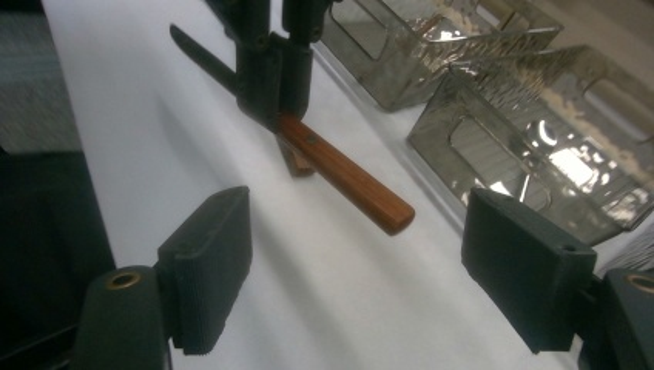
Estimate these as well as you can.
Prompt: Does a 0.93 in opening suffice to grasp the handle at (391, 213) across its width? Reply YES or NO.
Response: YES

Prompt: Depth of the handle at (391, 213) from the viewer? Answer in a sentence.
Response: From the lens, the handle at (391, 213) is about 5.6 in away.

